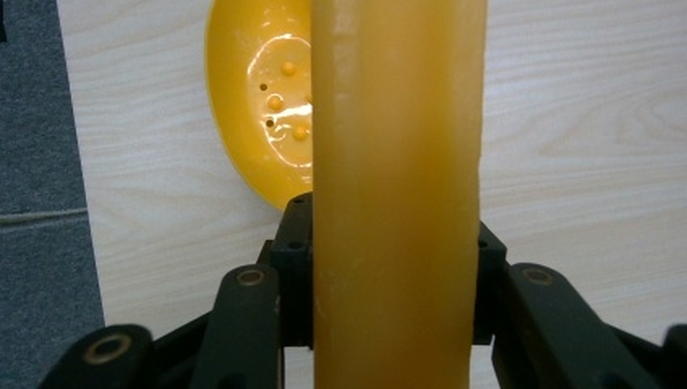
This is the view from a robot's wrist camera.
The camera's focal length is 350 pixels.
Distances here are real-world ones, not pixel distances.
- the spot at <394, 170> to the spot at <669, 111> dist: 293 mm
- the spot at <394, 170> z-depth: 62 mm
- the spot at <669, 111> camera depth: 246 mm
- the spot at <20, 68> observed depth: 802 mm
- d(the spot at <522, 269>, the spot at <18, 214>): 1049 mm
